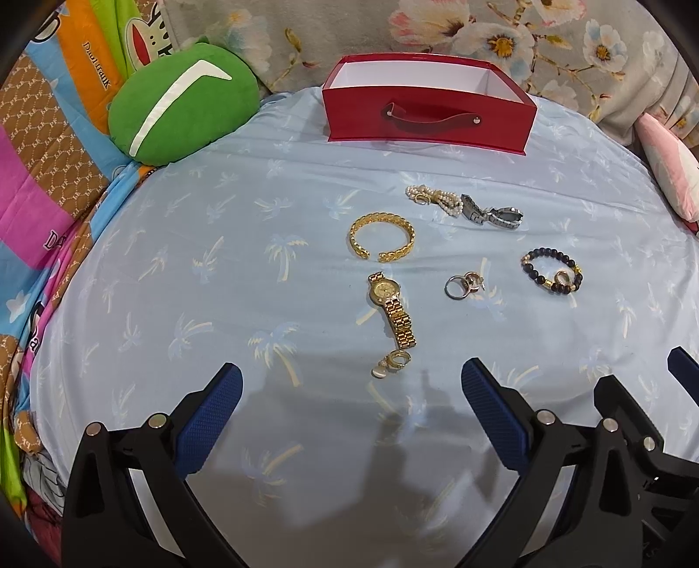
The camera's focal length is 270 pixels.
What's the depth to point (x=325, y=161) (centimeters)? ~34.0 centimeters
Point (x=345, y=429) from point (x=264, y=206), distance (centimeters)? ~24.9 centimeters
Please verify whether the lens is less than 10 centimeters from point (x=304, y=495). no
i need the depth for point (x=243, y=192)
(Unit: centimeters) ~31.8 centimeters
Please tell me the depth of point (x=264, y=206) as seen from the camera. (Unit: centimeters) ~29.3 centimeters
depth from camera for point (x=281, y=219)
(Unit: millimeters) ~275 millimeters
